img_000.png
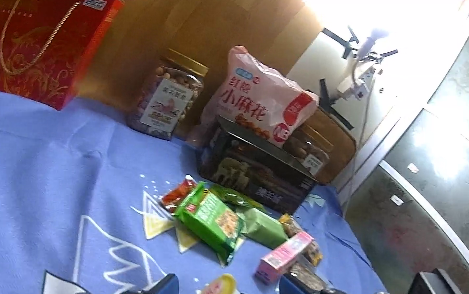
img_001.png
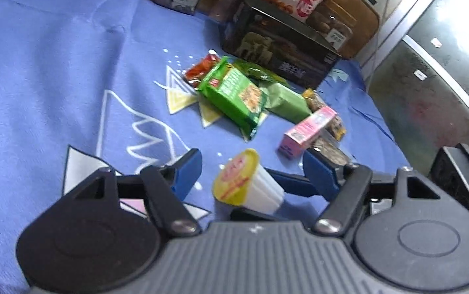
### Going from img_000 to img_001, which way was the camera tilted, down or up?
Down

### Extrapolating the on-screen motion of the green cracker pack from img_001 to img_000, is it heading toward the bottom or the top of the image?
The bottom

